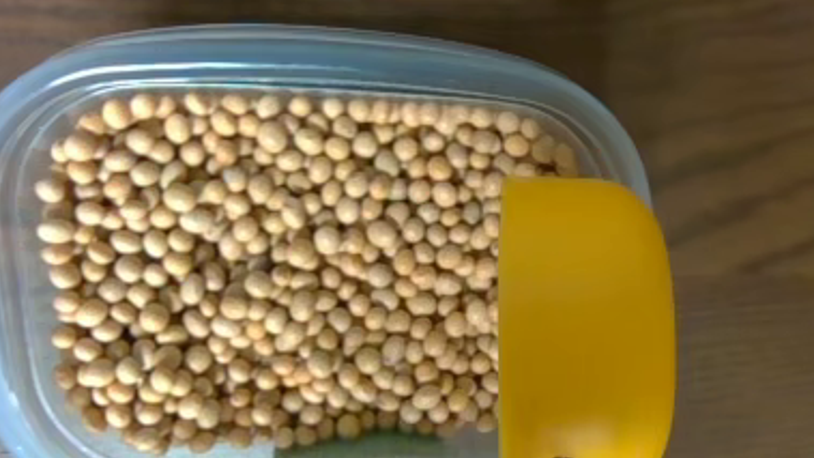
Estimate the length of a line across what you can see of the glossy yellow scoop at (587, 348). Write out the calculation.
True size ≈ 2.8 cm
Edges: (499, 348), (673, 348)
Apparent size = 673 - 499 = 174 px
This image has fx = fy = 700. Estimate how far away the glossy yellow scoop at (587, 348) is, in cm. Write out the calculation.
Depth = focal length × true size / apparent size = 700 × 2.8 / 174 = 11.3 cm
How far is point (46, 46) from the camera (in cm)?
20.4
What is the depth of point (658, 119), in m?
0.247
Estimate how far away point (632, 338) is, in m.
0.108
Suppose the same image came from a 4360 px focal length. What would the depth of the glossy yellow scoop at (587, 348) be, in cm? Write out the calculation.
Depth = focal length × true size / apparent size = 4360 × 2.8 / 174 = 70.2 cm
